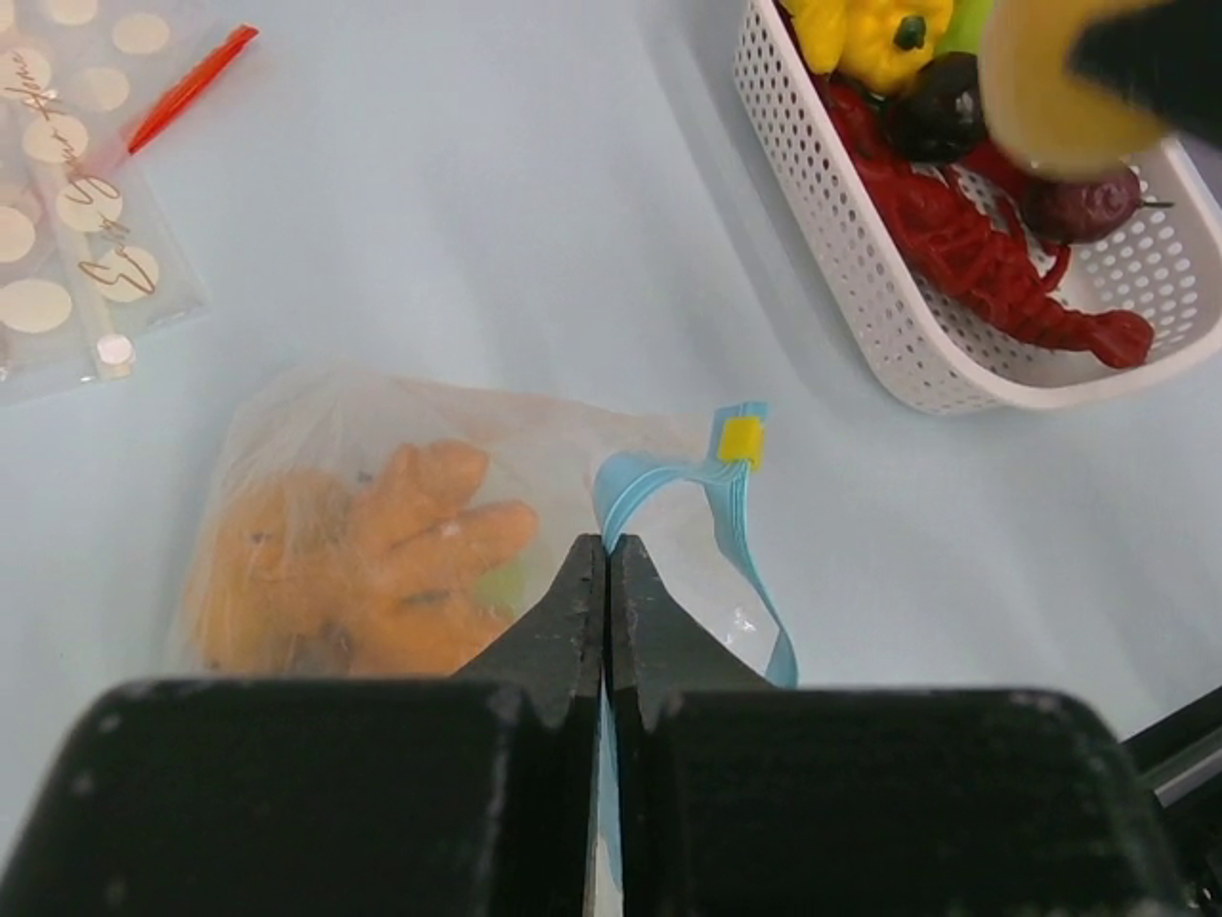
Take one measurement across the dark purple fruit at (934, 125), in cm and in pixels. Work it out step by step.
Actual size ≈ 5.9 cm
Endpoints: (926, 65), (940, 164)
Size in pixels = √((940 − 926)² + (164 − 65)²) = 100 px
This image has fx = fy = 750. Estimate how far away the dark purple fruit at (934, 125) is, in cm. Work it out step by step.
Depth = focal length × actual size / size in pixels = 750 × 5.9 / 100 = 44.2 cm
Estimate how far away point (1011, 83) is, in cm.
18.3
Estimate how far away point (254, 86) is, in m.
0.42
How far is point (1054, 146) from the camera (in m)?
0.18
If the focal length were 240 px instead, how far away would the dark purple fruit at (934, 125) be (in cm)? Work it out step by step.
Depth = focal length × actual size / size in pixels = 240 × 5.9 / 100 = 14.2 cm
